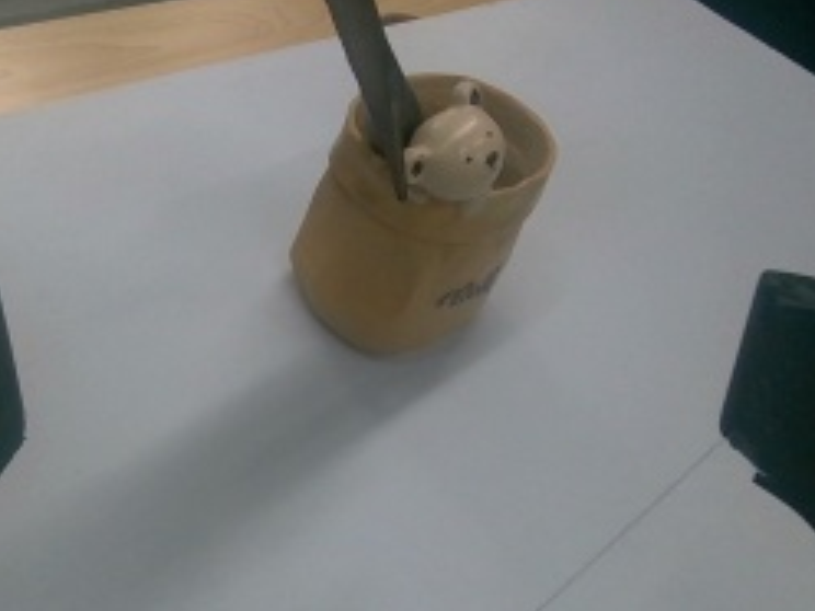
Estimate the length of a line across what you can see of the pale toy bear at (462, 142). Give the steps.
True size ≈ 2.6 cm
Endpoints: (412, 142), (504, 142)
Apparent size = 504 − 412 = 92 px
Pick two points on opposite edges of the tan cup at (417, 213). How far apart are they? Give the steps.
True size ≈ 7.0 cm
Endpoints: (330, 170), (507, 258)
Apparent size = √((507 − 330)² + (258 − 170)²) = 198 px
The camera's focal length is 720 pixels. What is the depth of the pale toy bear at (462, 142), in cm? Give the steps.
Distance = focal length × true size / apparent size = 720 × 2.6 / 92 = 20.3 cm
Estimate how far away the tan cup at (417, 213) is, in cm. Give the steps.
Distance = focal length × true size / apparent size = 720 × 7.0 / 198 = 25.5 cm
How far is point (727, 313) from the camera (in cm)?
33.7
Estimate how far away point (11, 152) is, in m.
0.307
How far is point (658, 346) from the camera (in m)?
0.314
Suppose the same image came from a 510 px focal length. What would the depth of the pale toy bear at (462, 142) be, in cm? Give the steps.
Distance = focal length × true size / apparent size = 510 × 2.6 / 92 = 14.4 cm
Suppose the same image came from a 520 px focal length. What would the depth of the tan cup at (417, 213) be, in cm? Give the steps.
Distance = focal length × true size / apparent size = 520 × 7.0 / 198 = 18.4 cm
